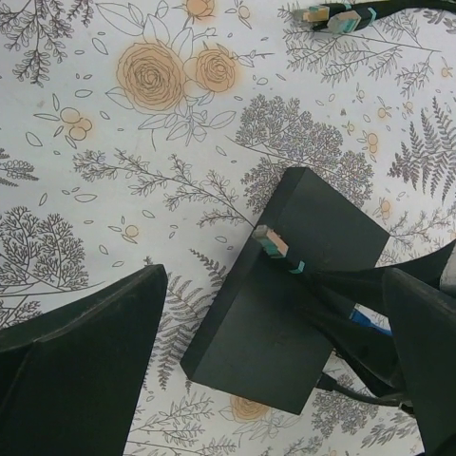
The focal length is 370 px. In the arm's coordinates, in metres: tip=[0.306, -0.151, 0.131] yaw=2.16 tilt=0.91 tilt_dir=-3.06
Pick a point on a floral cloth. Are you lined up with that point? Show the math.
Floral cloth: pixel (143, 125)
Where the gripper would land if lowered straight down: (184, 242)
Offset right in the image ≈ -0.024 m
Offset up in the image ≈ 0.072 m
Image right, in the arm's axes = (cos(yaw), sin(yaw)) = (cos(2.16), sin(2.16)) = (-0.556, 0.831)
Image up, in the arm's axes = (-sin(yaw), cos(yaw)) = (-0.831, -0.556)
Move = offset right * image right + offset up * image up = -0.024 * (-0.556, 0.831) + 0.072 * (-0.831, -0.556) = (-0.046, -0.060) m
New position = tip + move = (0.306, -0.151) + (-0.046, -0.060) = (0.260, -0.211) m
Distance to move = sqrt((-0.046)^2 + (-0.060)^2) = 0.076 m
Lined up (within 0.02 m)? 0.076 >= 0.02, so no
